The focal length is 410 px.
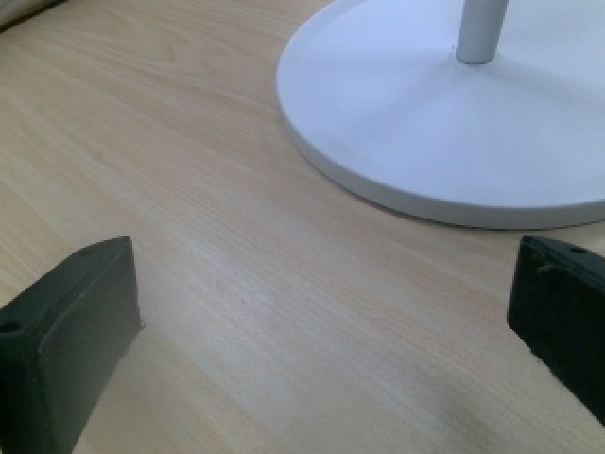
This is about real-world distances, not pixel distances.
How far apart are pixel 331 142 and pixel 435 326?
0.090 meters

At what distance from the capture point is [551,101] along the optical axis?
0.602ft

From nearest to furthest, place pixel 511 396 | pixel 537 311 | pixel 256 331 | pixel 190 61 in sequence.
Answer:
pixel 537 311
pixel 511 396
pixel 256 331
pixel 190 61

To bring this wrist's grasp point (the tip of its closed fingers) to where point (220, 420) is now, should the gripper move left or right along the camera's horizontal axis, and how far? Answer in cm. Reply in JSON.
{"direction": "left", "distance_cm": 3.0}

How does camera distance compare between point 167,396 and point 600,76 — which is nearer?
point 167,396

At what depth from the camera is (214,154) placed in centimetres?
20.6

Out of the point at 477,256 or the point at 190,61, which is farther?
the point at 190,61

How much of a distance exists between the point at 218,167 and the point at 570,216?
0.484 feet

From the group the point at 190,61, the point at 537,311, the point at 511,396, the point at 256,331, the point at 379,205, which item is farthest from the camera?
the point at 190,61

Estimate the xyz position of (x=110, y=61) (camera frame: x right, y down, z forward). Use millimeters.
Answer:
(-133, -115, 278)

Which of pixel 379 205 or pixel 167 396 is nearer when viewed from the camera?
pixel 167 396

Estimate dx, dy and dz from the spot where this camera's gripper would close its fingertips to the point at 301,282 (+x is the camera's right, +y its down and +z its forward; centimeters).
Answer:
(-0.4, 1.3, 4.3)

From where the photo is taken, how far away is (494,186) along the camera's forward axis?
6.22 inches

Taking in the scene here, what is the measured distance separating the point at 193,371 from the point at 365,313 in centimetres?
6.3

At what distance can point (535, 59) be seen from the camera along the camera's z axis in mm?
203

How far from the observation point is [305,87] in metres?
0.212

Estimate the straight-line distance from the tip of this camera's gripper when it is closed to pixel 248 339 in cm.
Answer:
5.0

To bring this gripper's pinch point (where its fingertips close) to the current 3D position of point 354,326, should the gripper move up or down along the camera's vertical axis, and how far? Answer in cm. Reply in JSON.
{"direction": "down", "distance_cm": 2.6}

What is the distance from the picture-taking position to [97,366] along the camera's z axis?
0.073m

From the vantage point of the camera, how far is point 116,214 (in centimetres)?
18.8

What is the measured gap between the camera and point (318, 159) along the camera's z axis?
0.185 meters

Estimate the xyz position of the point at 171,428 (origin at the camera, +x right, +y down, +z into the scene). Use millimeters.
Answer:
(-42, 65, 129)

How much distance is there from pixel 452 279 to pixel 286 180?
0.083 m

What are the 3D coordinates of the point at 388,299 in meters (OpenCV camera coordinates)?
(0.030, 0.026, 0.147)

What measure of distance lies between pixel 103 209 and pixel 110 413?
97 mm

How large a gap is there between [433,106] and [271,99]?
8.7cm

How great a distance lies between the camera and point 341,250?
162 mm
